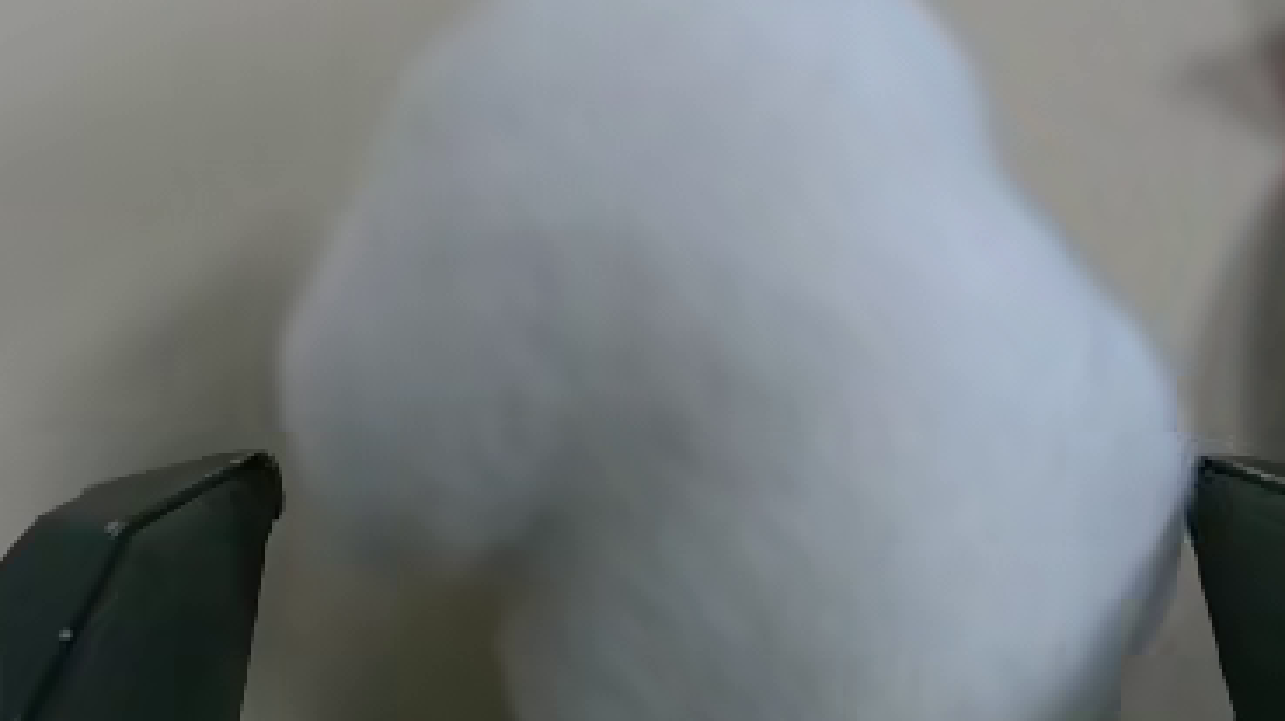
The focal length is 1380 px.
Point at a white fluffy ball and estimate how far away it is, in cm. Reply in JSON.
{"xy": [729, 395], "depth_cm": 7.8}
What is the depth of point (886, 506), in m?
0.079
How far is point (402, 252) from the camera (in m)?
0.087
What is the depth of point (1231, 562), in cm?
9.8
